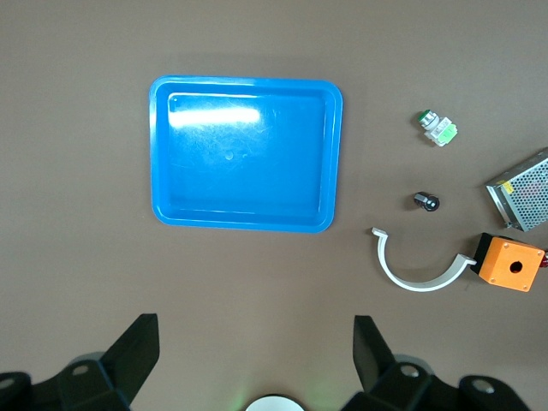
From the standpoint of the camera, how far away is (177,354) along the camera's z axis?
2.284 feet

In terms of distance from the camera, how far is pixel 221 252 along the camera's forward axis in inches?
25.43

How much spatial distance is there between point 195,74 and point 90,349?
0.61 m

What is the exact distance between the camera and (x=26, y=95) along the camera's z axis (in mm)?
601

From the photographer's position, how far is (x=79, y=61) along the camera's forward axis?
0.58 m

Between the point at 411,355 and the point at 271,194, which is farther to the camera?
the point at 411,355

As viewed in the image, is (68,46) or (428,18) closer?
(428,18)

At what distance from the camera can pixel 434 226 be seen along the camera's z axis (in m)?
0.62

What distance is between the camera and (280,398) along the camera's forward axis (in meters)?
0.69

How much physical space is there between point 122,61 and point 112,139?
0.14 meters

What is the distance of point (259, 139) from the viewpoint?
59.9 centimetres

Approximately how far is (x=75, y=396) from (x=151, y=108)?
557 millimetres

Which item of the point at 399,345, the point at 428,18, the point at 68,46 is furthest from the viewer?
the point at 399,345

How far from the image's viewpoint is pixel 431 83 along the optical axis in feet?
1.86

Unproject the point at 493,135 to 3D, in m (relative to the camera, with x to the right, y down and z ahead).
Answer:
(0.383, -0.130, 0.580)

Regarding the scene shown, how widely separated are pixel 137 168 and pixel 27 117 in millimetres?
221

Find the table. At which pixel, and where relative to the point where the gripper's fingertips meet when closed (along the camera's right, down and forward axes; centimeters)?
[257, 351], offset (-3.0, 23.3, 52.1)

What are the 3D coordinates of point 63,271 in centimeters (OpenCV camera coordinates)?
(-43.3, 12.8, 67.0)
